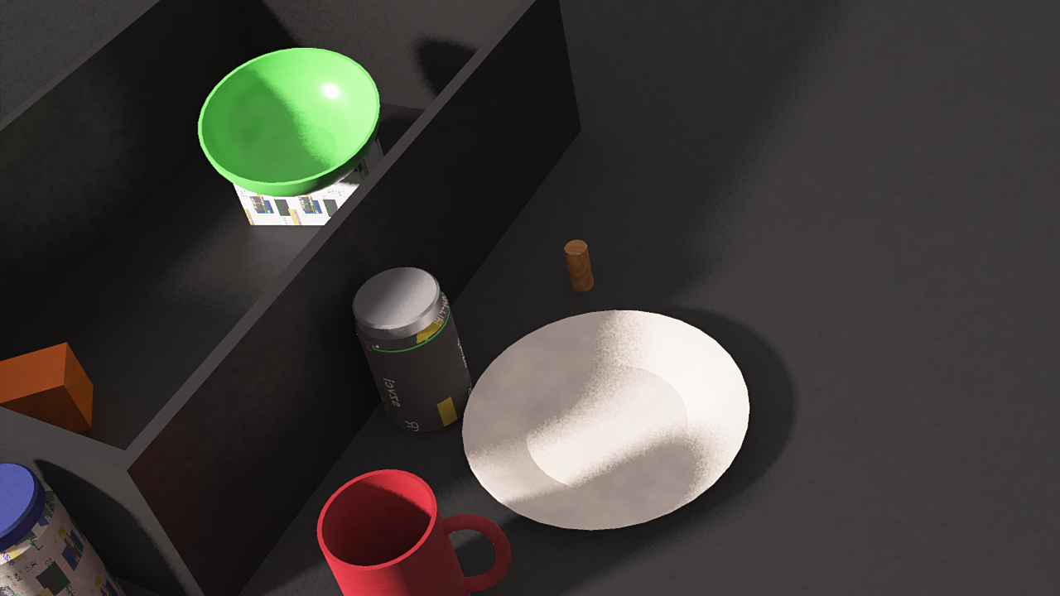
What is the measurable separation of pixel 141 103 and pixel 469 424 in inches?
20.89

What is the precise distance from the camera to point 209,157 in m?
1.063

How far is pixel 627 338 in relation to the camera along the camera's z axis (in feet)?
3.244

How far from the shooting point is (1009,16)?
1.246 m

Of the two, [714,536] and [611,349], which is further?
[611,349]

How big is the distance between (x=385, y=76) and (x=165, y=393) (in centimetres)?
42.9

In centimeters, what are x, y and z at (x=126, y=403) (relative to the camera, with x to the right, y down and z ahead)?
(-34.5, 9.0, 104.7)

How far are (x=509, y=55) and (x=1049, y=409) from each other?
524mm

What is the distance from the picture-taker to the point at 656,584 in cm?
83.2

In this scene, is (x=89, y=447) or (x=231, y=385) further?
(x=231, y=385)

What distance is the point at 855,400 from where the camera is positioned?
0.918m

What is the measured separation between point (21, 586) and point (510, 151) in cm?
54.7

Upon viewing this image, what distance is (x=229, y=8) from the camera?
1.307 meters

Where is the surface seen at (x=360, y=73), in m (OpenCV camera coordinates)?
(-0.153, -0.204, 1.111)

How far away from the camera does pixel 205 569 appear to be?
33.30 inches

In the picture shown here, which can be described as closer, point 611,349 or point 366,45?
point 611,349

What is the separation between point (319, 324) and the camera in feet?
2.966
